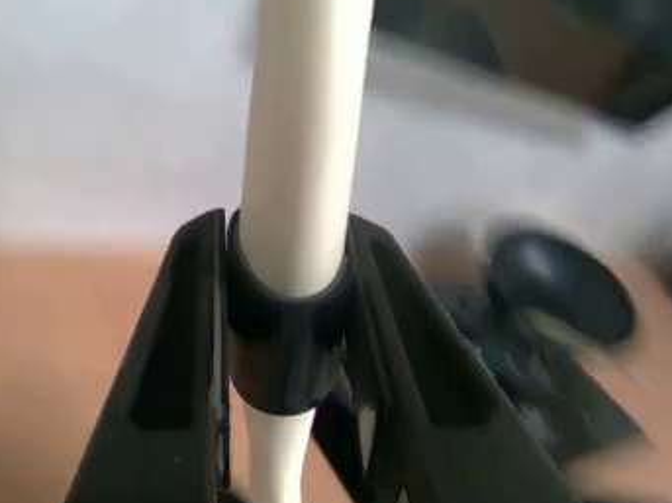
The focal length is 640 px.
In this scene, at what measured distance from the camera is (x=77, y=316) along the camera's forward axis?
0.690 meters

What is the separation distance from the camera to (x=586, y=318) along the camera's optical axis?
1.213 meters

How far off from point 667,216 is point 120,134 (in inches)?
59.62

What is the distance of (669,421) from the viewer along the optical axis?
1235mm

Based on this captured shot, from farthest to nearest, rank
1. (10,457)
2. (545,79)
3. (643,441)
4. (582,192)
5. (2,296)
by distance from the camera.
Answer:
1. (582,192)
2. (643,441)
3. (545,79)
4. (2,296)
5. (10,457)

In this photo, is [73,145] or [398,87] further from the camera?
[398,87]

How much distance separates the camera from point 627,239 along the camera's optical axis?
1.780 meters

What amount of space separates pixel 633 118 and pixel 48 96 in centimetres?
85.2

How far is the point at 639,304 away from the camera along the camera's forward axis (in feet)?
5.148

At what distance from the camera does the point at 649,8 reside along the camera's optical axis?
830 millimetres

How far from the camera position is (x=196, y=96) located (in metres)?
0.759

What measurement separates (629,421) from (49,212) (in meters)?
0.999

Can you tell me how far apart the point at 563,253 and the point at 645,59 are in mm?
402

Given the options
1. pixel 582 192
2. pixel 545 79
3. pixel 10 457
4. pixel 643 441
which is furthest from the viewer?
pixel 582 192

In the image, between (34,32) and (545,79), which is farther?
(545,79)

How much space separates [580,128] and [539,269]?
286 millimetres

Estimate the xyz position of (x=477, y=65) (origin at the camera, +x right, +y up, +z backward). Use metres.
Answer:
(0.166, 0.226, -0.818)

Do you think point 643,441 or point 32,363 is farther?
point 643,441

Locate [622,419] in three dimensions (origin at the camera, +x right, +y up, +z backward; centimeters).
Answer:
(47.4, -28.6, -115.2)

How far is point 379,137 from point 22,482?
705 mm

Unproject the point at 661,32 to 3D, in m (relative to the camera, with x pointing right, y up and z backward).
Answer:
(0.411, 0.282, -0.898)

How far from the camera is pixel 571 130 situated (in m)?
1.282

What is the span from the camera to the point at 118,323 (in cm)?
71.8
